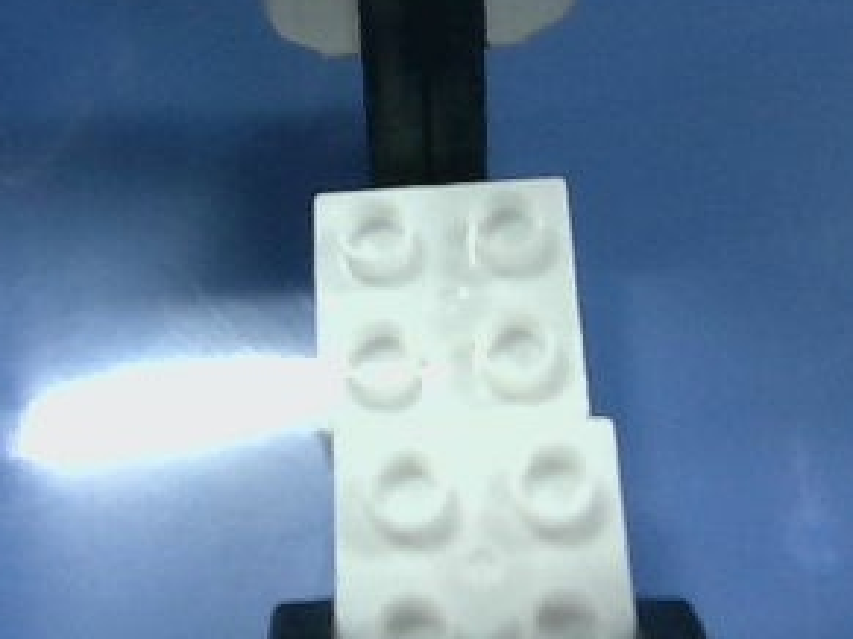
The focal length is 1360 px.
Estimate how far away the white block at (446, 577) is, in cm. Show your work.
Real size ≈ 3.1 cm
Edge pixels: (338, 582), (628, 571)
Apparent size = √((628 - 338)² + (582 - 571)²) = 290 px
Distance from the camera = focal length · real size / apparent size = 1360 · 3.1 / 290 = 14.5 cm
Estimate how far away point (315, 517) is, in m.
0.172
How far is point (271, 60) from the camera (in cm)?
20.7
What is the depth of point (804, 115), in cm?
19.3
